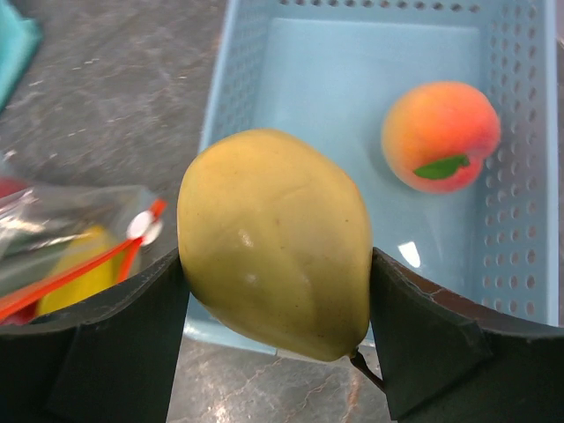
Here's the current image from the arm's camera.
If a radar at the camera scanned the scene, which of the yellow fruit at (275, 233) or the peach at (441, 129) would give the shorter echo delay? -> The yellow fruit.
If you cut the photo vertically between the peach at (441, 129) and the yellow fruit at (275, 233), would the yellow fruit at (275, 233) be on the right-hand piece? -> No.
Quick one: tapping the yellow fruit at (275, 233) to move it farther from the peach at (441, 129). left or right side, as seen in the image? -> Right.
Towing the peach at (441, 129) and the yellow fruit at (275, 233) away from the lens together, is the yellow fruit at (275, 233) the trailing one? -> Yes.
